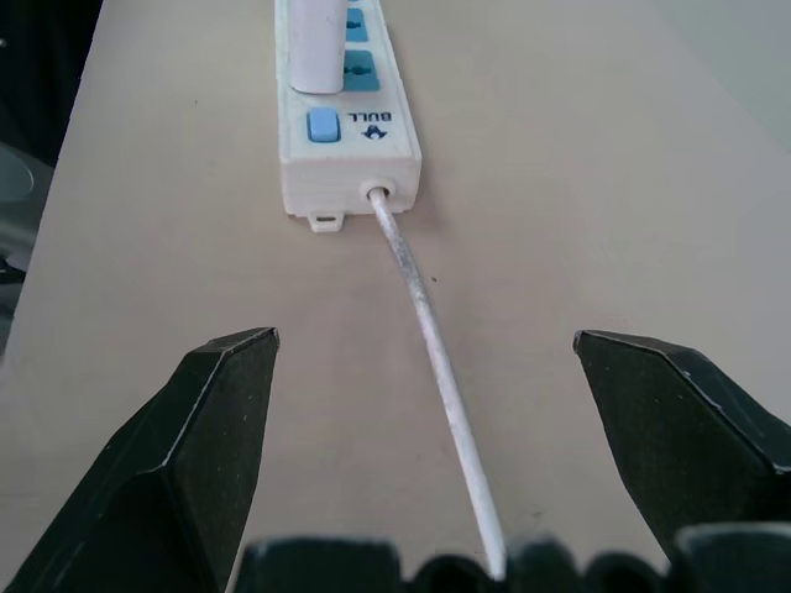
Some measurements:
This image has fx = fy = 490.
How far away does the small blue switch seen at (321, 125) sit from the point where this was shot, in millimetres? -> approx. 186 millimetres
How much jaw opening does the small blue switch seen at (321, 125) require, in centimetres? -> approx. 1.2 centimetres
